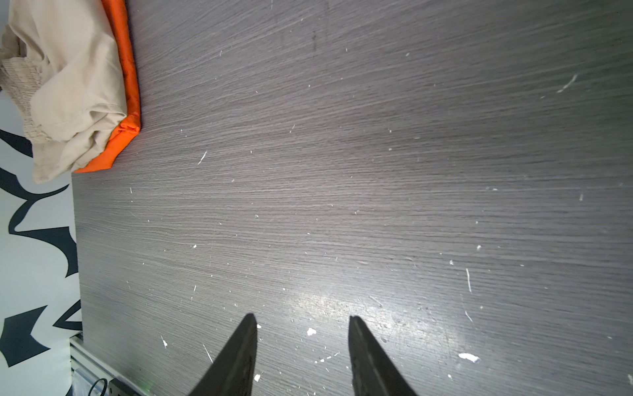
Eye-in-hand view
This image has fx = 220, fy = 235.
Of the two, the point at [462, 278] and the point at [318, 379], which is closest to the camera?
the point at [462, 278]
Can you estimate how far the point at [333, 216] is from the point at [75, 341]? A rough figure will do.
723 mm
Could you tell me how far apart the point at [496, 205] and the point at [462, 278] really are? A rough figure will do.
57 mm
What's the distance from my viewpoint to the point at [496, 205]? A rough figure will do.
160 mm
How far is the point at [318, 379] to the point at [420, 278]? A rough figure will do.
150 mm
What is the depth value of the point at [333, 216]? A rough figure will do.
218 mm
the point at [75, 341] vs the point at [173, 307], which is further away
the point at [75, 341]
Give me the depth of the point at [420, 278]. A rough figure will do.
185 mm
